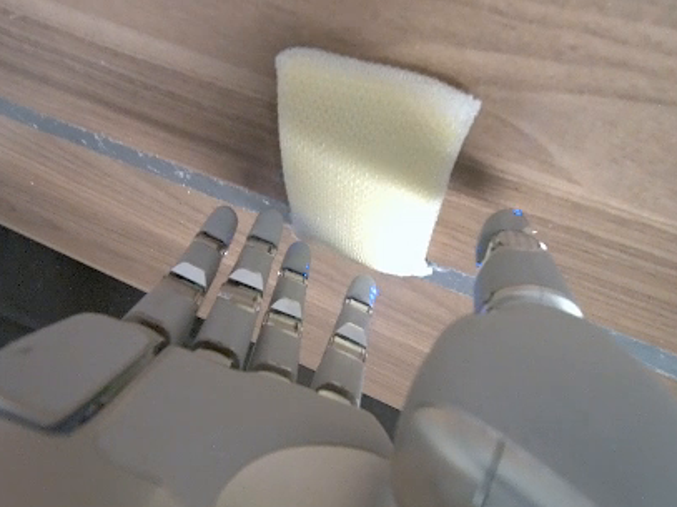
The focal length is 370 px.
Guess how far the sponge located at (370, 157) is from the lens. Round it.
Answer:
Approximately 6 in.
how wide would u say the sponge located at (370, 157) is
Round it.
Answer:
Probably around 3 in.
